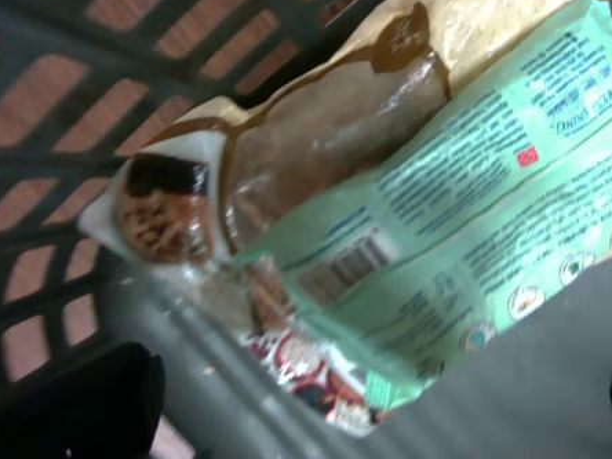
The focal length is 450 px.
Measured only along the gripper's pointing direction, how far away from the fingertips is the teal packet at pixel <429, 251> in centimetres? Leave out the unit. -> 3.7
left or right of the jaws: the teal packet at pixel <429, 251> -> right
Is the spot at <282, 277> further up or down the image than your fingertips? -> up
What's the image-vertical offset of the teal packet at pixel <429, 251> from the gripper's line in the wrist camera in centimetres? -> up: 0.7
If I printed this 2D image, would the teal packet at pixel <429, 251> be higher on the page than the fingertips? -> yes
